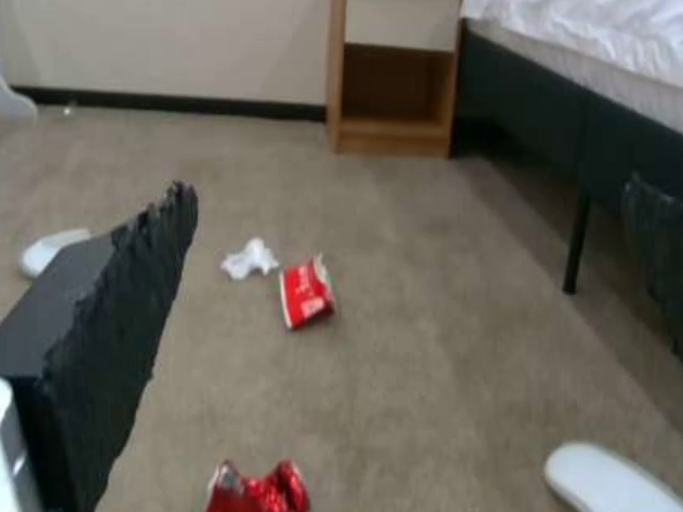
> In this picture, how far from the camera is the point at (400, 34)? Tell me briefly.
Maybe 5.4 ft.
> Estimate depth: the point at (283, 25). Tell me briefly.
Approximately 6.2 ft.
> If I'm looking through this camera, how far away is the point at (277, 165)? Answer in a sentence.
The point at (277, 165) sits about 5.3 ft away.
